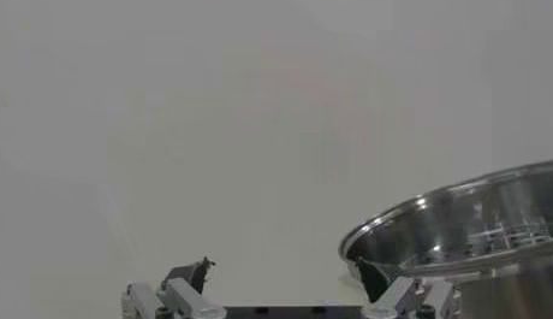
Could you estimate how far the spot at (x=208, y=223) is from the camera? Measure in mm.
Approx. 589mm
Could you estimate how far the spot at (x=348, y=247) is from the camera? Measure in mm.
Approx. 446mm
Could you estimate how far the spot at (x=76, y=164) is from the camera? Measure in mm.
Approx. 557mm
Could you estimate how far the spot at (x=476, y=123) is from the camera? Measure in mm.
Approx. 599mm
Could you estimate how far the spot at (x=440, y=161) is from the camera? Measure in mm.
Approx. 597mm
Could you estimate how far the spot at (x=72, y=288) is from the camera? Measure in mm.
Approx. 562mm
